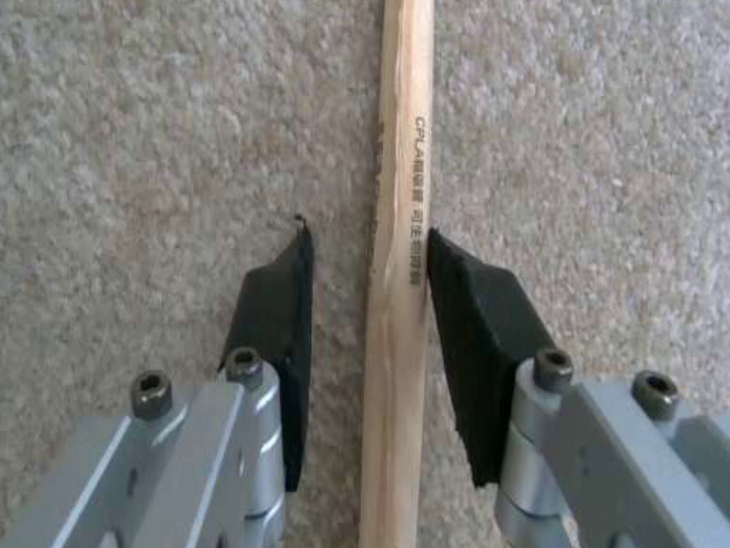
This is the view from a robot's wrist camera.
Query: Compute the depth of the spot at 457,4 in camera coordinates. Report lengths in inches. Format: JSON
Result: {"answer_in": 6.0}
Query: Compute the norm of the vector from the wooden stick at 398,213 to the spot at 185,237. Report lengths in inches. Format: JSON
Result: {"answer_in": 2.2}
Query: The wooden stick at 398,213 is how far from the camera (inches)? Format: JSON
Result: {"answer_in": 4.9}
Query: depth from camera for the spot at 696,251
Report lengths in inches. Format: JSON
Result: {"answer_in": 6.9}
